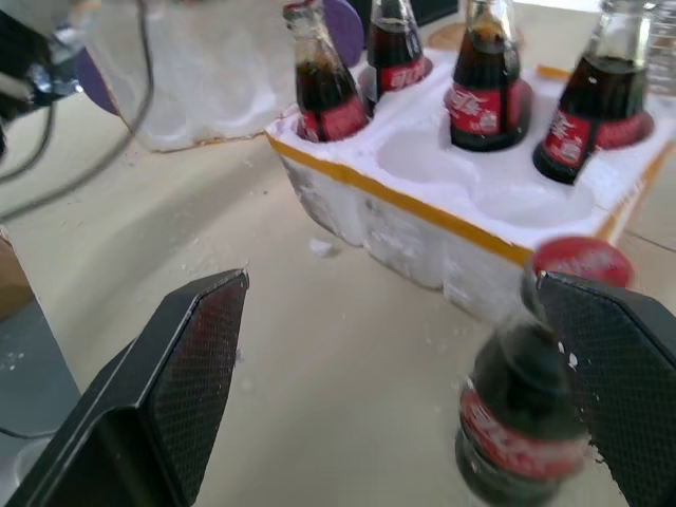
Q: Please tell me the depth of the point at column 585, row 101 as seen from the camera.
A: Roughly 23.9 centimetres from the viewpoint.
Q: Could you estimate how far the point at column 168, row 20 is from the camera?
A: Close to 42.4 centimetres.
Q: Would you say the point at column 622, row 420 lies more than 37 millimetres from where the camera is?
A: yes
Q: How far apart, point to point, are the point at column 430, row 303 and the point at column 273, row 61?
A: Roughly 32.6 centimetres.
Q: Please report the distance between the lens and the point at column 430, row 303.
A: Maybe 31.8 centimetres.
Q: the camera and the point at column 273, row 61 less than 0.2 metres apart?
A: no
